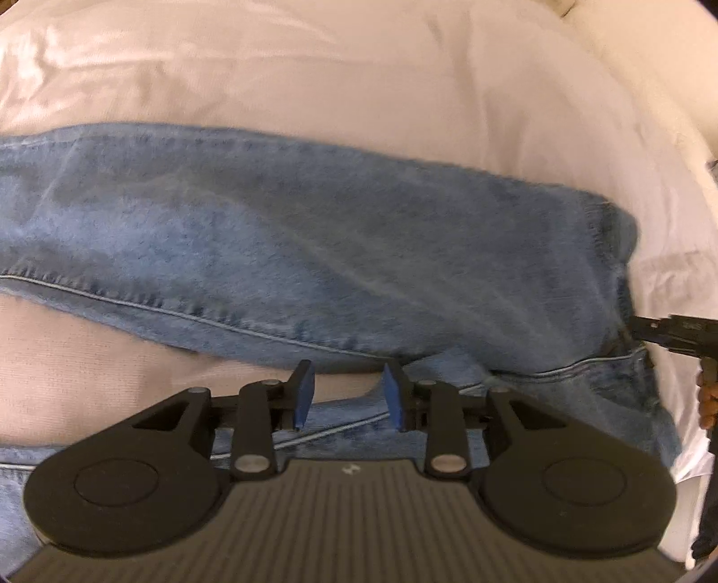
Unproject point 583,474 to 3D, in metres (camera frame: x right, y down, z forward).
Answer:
(0.046, 0.037, 0.047)

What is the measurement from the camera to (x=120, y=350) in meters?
0.154

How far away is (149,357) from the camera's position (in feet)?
0.514

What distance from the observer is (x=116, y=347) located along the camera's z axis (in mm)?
154

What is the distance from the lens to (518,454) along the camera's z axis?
57mm

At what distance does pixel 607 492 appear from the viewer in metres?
0.041

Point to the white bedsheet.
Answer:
(359, 90)

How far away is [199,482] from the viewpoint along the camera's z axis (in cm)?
5.0

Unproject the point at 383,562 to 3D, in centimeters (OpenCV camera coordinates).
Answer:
(0.5, 4.3, 4.0)

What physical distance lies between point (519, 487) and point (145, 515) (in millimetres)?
68

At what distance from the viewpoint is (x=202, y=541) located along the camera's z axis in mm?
40

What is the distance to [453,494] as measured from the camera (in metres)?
0.050

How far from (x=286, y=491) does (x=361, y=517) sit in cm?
1.5

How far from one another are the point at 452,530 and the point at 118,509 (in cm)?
5.9

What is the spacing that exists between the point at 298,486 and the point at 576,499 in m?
0.053
